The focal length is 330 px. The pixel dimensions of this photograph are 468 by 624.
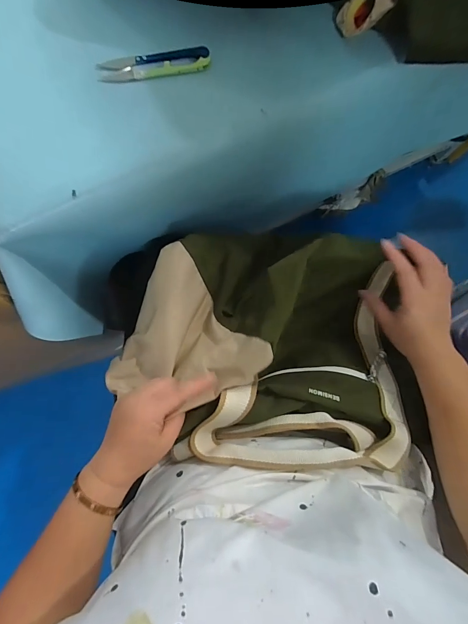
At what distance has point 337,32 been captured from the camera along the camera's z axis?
35.0cm

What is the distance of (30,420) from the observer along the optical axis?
44.34 inches

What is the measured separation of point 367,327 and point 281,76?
35.9 centimetres

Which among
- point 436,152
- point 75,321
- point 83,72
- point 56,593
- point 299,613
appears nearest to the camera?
point 299,613

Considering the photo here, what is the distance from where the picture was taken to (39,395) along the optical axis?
3.773ft

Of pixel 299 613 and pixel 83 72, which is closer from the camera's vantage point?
pixel 299 613

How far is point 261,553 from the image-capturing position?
22.4cm

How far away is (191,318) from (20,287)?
0.641 ft

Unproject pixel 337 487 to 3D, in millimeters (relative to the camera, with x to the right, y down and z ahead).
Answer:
(91, 155, 294)

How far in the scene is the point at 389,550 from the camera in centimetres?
22.2

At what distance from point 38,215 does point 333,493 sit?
381 millimetres

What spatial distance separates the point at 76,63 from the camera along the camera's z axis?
1.151 feet

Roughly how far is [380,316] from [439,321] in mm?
64

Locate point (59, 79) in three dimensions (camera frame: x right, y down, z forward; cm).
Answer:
(-18.4, -24.4, 34.8)

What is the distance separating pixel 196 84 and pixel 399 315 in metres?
0.350

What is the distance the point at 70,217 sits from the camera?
358 mm

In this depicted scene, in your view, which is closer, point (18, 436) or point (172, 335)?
point (172, 335)

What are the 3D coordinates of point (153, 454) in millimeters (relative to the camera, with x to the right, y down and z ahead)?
(-83, 146, 339)

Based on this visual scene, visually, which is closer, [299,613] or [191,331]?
[299,613]

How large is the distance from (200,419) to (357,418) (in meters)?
0.192

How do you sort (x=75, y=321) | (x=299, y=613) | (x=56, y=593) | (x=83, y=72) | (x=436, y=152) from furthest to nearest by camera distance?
(x=436, y=152) → (x=75, y=321) → (x=83, y=72) → (x=56, y=593) → (x=299, y=613)

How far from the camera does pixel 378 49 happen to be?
13.99 inches

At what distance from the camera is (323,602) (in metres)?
0.198
